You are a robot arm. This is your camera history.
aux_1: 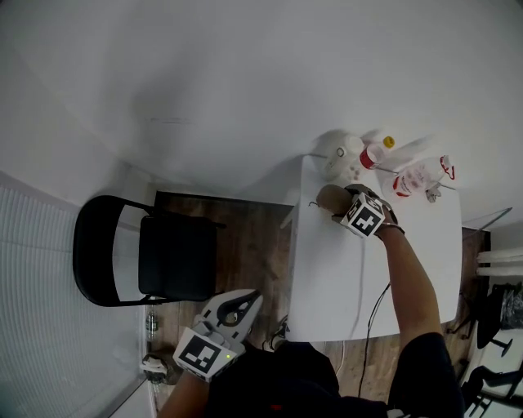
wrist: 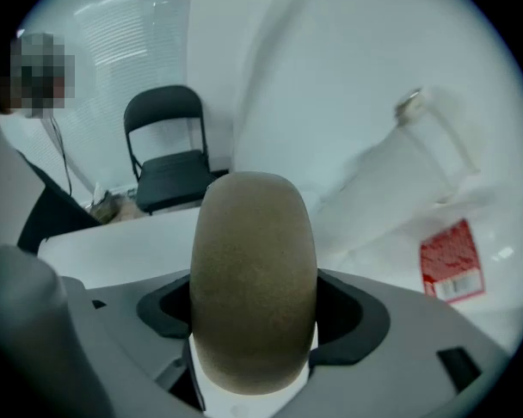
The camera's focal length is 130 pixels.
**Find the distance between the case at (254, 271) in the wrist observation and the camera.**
about 6.5 cm

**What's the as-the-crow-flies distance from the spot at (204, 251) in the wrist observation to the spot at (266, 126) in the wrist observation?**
about 44.6 cm

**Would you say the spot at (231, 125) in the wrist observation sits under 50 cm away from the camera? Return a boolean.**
false

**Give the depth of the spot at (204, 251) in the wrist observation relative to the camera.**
about 6.7 cm

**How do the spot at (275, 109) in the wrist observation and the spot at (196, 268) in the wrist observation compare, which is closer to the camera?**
the spot at (196, 268) in the wrist observation

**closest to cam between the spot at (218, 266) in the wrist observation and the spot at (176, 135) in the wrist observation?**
the spot at (218, 266) in the wrist observation

